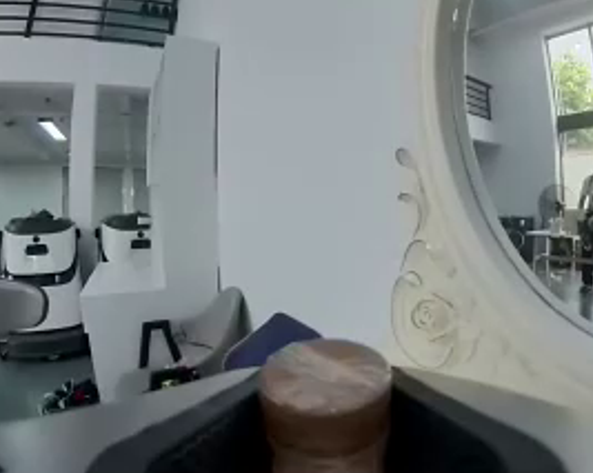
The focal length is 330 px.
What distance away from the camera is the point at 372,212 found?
0.530m

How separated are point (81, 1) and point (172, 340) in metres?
3.540

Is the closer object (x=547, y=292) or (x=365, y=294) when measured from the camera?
(x=547, y=292)

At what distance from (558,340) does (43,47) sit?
3.951 m

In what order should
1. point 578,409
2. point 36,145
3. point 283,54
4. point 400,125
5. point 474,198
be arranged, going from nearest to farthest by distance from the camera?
1. point 578,409
2. point 474,198
3. point 400,125
4. point 283,54
5. point 36,145

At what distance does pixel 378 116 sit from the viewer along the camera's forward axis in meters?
0.490

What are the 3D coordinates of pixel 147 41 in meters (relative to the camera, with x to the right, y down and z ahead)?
(-1.613, -1.988, 3.057)

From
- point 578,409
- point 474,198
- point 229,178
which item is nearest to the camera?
point 578,409

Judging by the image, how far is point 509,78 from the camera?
308mm

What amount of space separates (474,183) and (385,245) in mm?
184

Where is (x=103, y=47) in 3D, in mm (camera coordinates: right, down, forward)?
(-1925, -1756, 2761)

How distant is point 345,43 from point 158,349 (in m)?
1.352

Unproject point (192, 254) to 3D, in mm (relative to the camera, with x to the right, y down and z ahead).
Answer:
(-452, 81, 1451)

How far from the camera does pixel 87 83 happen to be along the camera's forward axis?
2.731 metres

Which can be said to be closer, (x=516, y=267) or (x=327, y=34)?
(x=516, y=267)

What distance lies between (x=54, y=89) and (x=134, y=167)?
1361mm

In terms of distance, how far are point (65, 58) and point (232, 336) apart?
3.154m

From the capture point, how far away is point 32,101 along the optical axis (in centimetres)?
299.8

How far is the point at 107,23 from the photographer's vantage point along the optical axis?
2.805 metres

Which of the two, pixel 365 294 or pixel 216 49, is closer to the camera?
pixel 365 294

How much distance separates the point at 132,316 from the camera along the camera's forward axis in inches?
52.93

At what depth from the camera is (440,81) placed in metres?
0.363

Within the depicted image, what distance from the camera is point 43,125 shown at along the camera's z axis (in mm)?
3531
